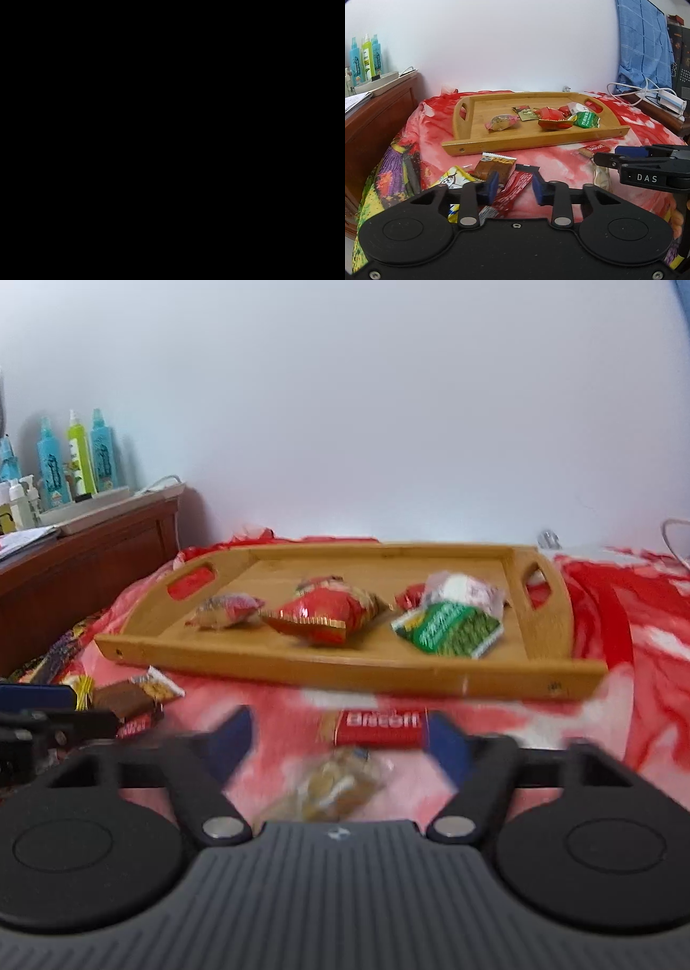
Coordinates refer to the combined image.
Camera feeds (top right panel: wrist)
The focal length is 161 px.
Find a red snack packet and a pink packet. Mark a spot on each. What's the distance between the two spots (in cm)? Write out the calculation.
Red snack packet: pixel (519, 183), depth ≈ 19.6 cm
Pink packet: pixel (501, 123), depth ≈ 29.1 cm
Offset in the image plane ≈ 8.9 cm
Depth offset = 29.1 - 19.6 = 9.5 cm
Total distance = √(offset in the image plane² + depth offset²) = √(8.9² + 9.5²) = 13.0 cm
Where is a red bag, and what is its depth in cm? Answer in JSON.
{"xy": [553, 120], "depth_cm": 27.1}
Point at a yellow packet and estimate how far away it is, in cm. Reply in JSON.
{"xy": [452, 178], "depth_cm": 18.5}
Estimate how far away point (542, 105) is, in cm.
42.1
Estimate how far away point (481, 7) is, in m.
0.46
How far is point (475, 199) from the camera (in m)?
0.08
